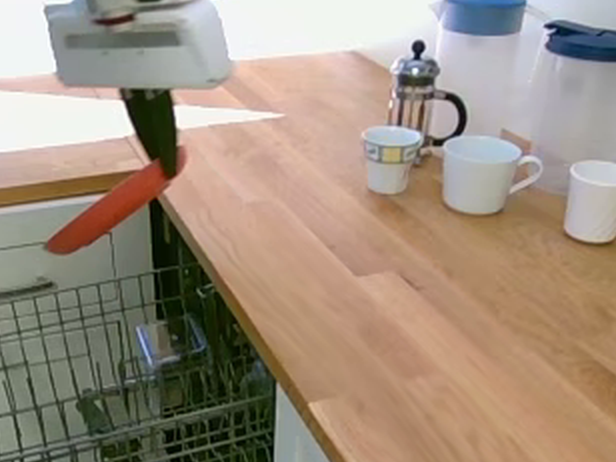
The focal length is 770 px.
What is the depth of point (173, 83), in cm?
71.1
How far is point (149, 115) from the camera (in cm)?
75.9
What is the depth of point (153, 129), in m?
0.77
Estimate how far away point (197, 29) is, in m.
0.66
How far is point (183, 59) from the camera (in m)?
0.69
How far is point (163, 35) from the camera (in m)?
0.69
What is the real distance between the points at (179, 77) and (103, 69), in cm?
9.2
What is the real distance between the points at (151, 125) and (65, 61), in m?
0.11
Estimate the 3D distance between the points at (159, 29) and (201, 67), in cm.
5.2
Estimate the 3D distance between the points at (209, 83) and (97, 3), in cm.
11.8
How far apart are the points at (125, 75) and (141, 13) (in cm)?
7.5
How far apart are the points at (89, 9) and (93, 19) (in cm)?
3.5
